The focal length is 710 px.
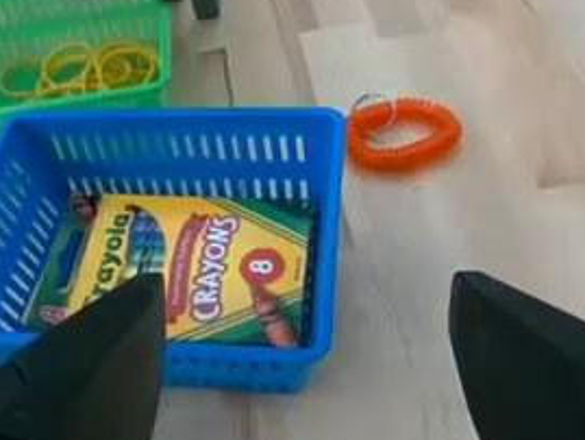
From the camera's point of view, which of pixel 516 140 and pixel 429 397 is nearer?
pixel 429 397

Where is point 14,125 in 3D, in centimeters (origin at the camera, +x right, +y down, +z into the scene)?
(-12.4, -4.2, 30.5)

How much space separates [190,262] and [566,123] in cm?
19.6

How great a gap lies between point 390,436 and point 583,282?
104mm

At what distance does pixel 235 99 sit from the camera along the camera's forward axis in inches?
15.04

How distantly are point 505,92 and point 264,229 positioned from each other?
0.155 meters

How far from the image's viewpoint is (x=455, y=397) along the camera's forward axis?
27.3 cm

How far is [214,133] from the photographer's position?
30.1 cm

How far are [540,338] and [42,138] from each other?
10.74 inches

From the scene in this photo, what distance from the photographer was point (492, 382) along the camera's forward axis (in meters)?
0.095

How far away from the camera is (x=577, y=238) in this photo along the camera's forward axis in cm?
30.9

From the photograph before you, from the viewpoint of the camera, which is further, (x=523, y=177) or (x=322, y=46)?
(x=322, y=46)

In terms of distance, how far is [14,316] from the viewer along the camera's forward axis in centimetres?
29.4

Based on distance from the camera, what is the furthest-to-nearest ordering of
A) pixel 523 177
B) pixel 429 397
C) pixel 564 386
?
pixel 523 177
pixel 429 397
pixel 564 386

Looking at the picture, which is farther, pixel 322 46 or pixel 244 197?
pixel 322 46

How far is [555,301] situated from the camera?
11.53 inches

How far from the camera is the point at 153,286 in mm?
98

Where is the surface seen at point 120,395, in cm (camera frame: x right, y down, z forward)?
(-2.0, 2.0, 8.0)

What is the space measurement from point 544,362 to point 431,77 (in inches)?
12.33

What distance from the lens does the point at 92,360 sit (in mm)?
74

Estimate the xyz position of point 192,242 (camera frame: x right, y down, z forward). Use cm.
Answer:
(-4.3, 0.9, 29.7)

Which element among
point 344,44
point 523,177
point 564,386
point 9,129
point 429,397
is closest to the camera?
point 564,386

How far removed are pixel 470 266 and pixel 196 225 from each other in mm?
118
